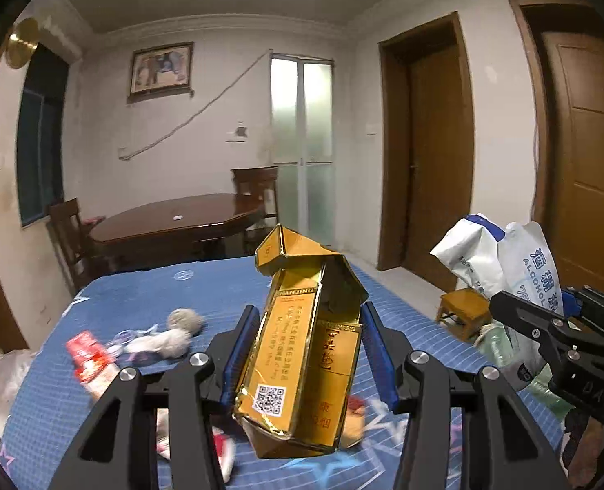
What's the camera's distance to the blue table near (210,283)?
55 cm
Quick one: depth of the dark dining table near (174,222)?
121 cm
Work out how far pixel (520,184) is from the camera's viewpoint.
105 cm
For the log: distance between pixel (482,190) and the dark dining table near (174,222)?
192 cm
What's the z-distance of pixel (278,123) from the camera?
256 cm
